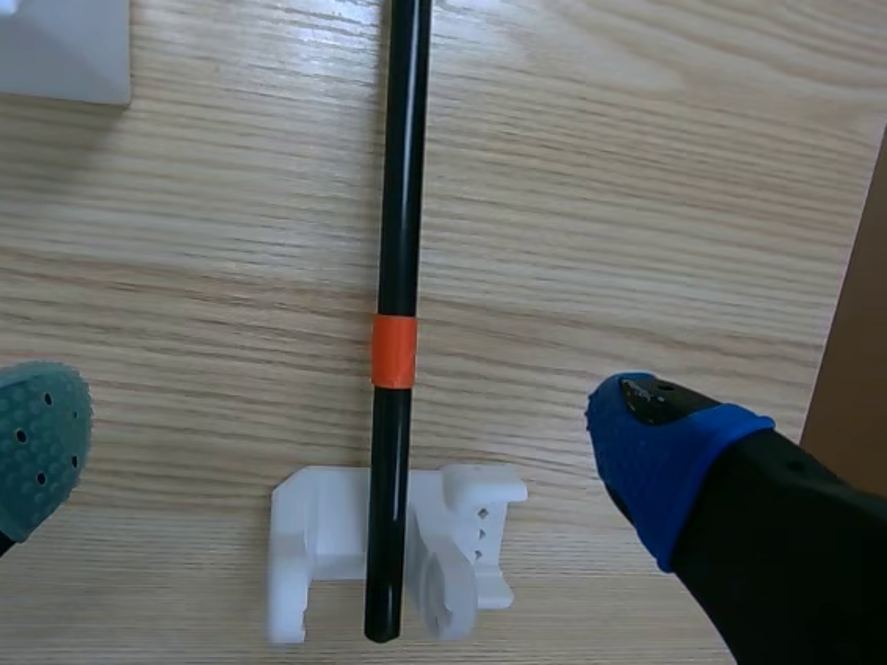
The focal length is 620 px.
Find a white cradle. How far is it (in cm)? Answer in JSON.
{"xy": [315, 549], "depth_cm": 19.1}
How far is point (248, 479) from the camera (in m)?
0.210
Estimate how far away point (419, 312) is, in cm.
20.8
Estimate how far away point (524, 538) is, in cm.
23.6
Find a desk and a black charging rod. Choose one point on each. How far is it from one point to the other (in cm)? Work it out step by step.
Desk: at (118, 236), depth ≈ 18.5 cm
Black charging rod: at (397, 236), depth ≈ 17.7 cm
Offset across the image ≈ 8.5 cm
Depth offset = 18.5 - 17.7 = 0.8 cm
Distance = √(offset across the image² + depth offset²) = √(8.5² + 0.8²) = 8.5 cm
